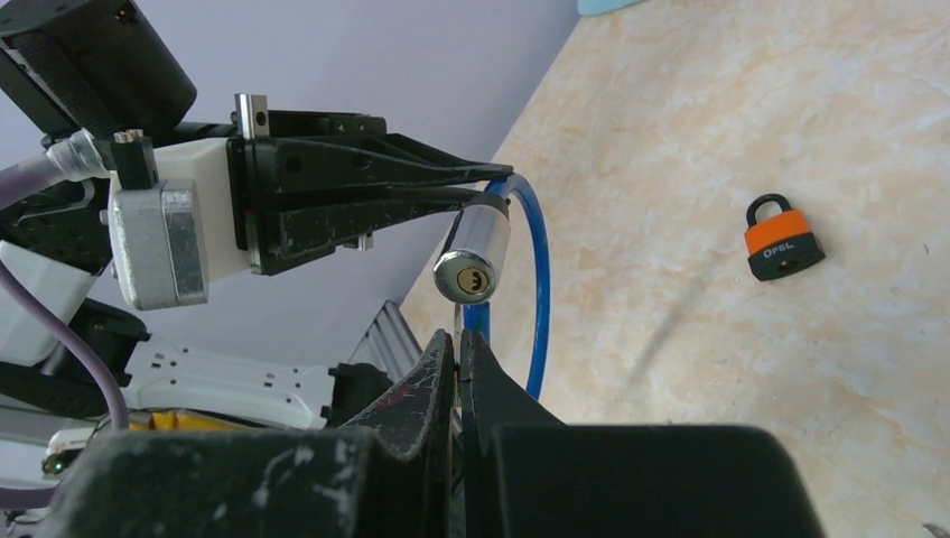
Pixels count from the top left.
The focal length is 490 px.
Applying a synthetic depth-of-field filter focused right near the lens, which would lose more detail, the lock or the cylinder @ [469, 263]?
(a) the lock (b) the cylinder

(a) the lock

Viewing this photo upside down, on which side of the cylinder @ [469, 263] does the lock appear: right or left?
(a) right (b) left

(b) left

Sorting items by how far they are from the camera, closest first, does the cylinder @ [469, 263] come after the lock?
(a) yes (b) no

(b) no

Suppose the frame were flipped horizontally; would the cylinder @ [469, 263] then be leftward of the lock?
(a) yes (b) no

(b) no

